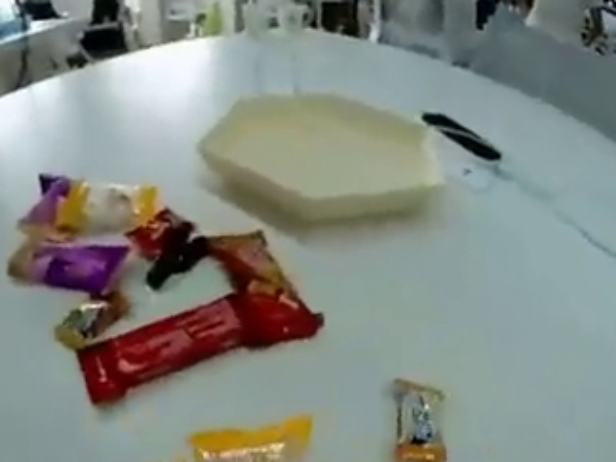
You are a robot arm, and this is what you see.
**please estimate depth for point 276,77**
About 601 millimeters from the camera.

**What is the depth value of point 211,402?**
Somewhere near 170 millimeters.

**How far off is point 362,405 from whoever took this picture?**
It's roughly 177 millimeters from the lens.

